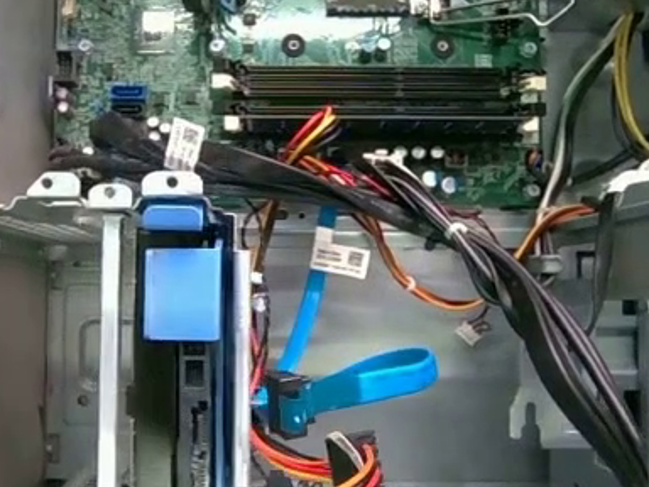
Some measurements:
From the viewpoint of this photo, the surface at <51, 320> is 32.7 centimetres away.
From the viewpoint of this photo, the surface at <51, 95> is 31.2 centimetres away.
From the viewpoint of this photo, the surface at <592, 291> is 26.9 centimetres away.
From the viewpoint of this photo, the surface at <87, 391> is 32.7 centimetres away.
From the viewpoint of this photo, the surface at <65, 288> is 32.9 centimetres away.
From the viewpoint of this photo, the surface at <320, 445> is 34.1 centimetres away.
